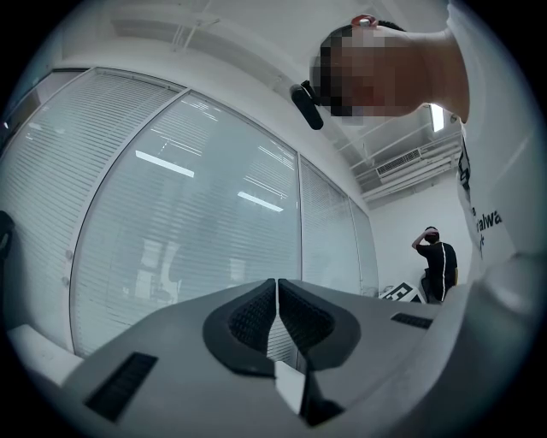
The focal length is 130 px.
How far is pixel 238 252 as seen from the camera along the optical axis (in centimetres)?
55.6

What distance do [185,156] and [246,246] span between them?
52.5 centimetres

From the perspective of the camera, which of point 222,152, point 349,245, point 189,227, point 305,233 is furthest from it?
point 349,245

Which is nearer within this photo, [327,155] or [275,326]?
[275,326]

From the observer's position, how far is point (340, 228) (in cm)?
123.7

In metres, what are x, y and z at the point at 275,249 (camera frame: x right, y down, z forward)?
(0.000, 0.176, 0.684)

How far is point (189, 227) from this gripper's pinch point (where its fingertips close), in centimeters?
49.0

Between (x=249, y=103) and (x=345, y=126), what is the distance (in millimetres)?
1598

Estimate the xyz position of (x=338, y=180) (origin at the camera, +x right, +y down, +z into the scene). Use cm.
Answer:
(86.3, -49.1, 162.8)

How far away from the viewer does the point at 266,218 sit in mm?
704

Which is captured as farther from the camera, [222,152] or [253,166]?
[253,166]

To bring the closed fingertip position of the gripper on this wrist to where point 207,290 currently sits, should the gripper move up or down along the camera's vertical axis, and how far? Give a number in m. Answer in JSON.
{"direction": "down", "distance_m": 0.233}

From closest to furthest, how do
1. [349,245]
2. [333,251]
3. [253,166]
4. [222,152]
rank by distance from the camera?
[222,152], [253,166], [333,251], [349,245]

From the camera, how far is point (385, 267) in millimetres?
1787

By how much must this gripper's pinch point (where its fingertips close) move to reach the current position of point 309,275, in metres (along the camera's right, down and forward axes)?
(0.211, 0.326, 0.661)

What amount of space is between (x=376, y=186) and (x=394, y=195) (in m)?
0.425

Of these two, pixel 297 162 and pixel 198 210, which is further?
pixel 297 162

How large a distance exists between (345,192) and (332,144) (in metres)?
1.078

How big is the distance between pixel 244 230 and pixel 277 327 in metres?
0.502

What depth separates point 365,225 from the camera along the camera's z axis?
190.4 centimetres

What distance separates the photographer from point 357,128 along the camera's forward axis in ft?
5.467

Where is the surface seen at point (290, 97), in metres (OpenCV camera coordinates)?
(0.211, -1.731, 1.478)

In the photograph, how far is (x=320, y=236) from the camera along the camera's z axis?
0.969 metres

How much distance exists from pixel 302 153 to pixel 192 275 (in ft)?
4.197

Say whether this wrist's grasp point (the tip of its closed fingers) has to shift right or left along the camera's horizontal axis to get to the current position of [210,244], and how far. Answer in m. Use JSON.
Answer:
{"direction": "left", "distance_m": 0.274}

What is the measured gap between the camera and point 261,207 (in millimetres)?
711

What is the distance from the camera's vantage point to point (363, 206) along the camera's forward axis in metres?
2.156
